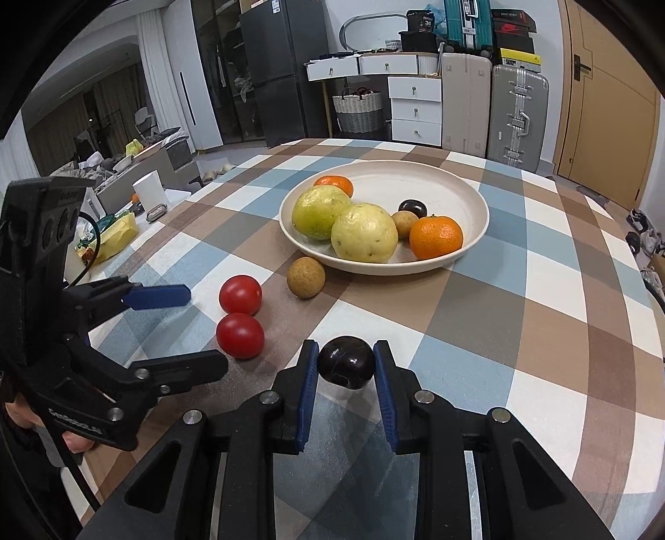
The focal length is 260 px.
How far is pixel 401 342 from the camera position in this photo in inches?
5.85

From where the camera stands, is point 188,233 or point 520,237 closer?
point 520,237

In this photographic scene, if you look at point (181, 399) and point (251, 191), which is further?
point (251, 191)

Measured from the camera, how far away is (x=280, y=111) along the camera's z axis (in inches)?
68.88

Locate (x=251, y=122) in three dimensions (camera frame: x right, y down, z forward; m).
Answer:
(-0.775, -1.394, 2.034)

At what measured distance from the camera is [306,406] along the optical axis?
0.08 m

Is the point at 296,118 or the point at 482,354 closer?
the point at 482,354

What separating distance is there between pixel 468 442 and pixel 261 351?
134mm

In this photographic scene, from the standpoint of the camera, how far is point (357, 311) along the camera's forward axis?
171mm

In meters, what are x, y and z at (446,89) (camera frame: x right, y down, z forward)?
(0.635, -1.070, 1.104)

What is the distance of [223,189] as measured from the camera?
38.9 cm

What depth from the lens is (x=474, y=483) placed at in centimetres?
7.9

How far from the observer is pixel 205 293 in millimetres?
210

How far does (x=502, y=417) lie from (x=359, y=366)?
0.06 meters

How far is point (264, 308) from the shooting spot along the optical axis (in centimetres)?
18.6

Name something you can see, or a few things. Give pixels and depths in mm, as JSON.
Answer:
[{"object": "white cup", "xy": [149, 193], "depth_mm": 584}, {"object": "bowl", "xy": [466, 195], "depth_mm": 229}, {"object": "dark plum", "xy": [346, 362], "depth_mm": 106}, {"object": "small brown fruit", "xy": [405, 224], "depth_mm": 193}]

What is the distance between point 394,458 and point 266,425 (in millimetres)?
76

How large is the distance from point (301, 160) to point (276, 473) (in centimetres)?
43.7
